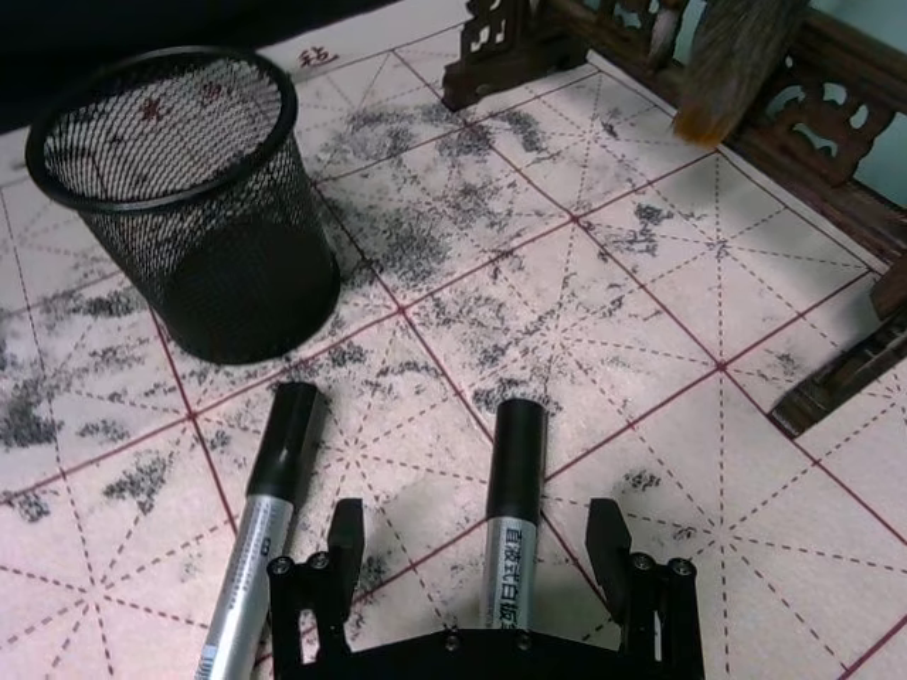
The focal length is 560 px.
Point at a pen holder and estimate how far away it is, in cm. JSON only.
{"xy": [192, 199], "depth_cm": 16.6}
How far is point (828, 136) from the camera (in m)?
0.199
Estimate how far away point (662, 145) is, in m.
0.309
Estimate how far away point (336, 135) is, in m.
0.327
